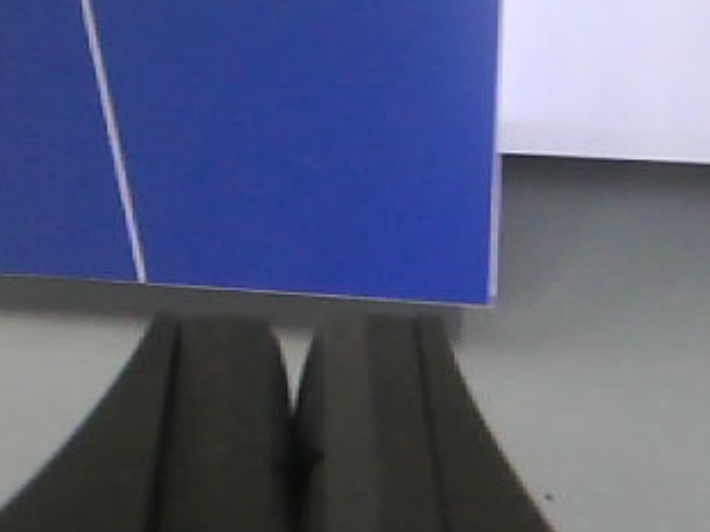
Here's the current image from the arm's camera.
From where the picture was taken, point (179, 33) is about 102.9 centimetres away.
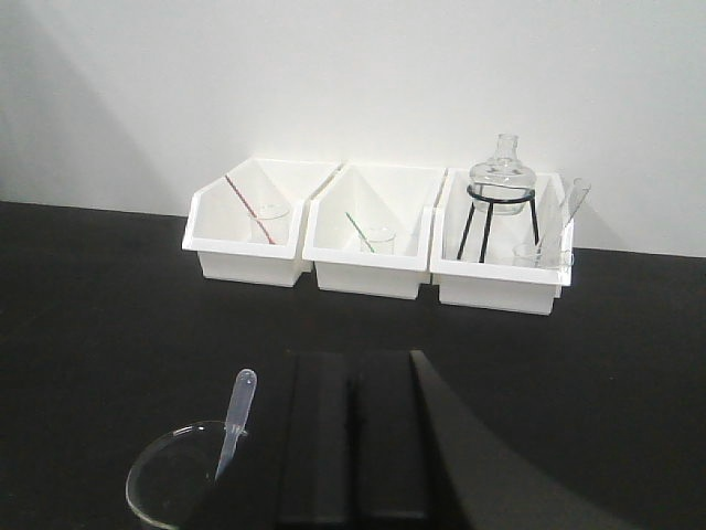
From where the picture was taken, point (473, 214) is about 70.8 centimetres away.
